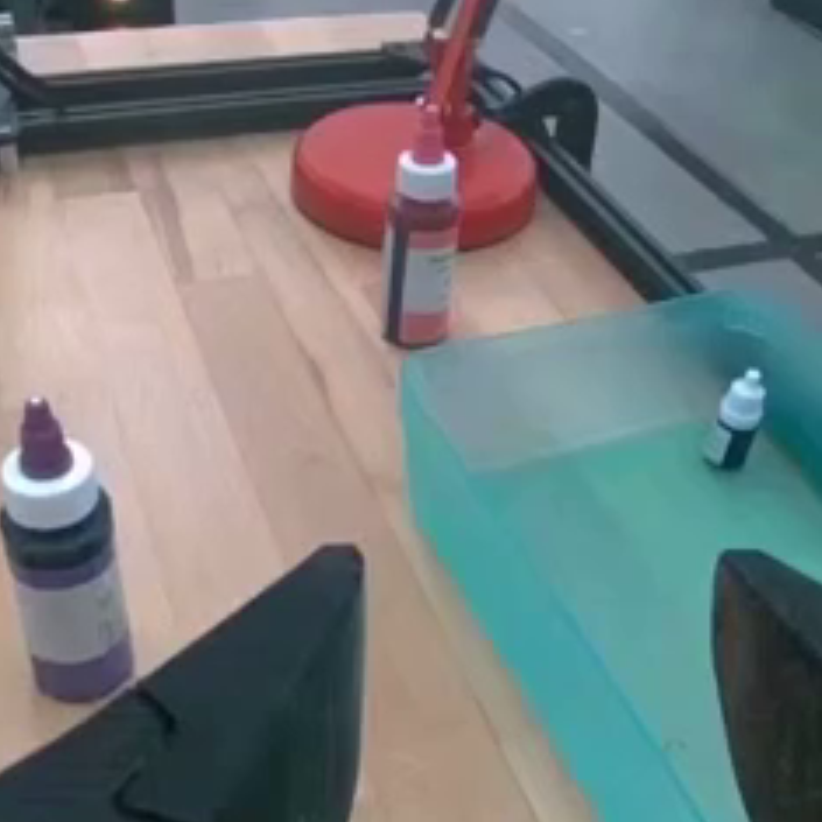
(1) Do you know how wide the purple-capped bottle at [61, 547] is?
Solution: 3.1 cm
(2) Between the translucent teal tray and the purple-capped bottle at [61, 547], which is nearer the lens?
Solution: the purple-capped bottle
(3) Along the viewing direction, how far away is the small whitish bottle at [736, 424]?
Solution: 50.2 cm
